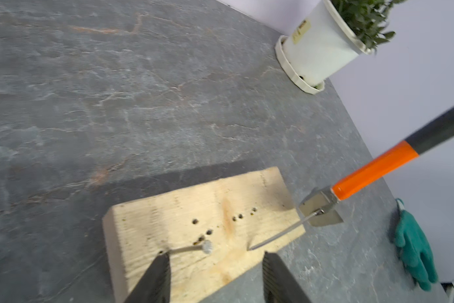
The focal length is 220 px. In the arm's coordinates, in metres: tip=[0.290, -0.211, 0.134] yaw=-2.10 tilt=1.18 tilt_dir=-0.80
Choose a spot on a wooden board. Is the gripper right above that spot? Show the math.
Wooden board: at (149, 225)
Spot straight below the gripper: (131, 288)
Gap right in the image ~ -0.006 m, ignoring height (the point only appears right of the landing spot because of the viewpoint)
Gap up in the image ~ 0.035 m
Image right, in the arm's axes = (cos(yaw), sin(yaw)) = (cos(-2.10), sin(-2.10)) = (-0.505, -0.863)
Image up, in the arm's axes = (-sin(yaw), cos(yaw)) = (0.863, -0.505)
Move = gap right * image right + gap up * image up = -0.006 * (-0.505, -0.863) + 0.035 * (0.863, -0.505) = (0.033, -0.012) m
Goal = tip + move = (0.290, -0.211) + (0.033, -0.012) = (0.323, -0.223) m
Length of the move = sqrt(0.033**2 + (-0.012)**2) = 0.035 m
Lined up (within 0.02 m)? 0.035 >= 0.02, so no
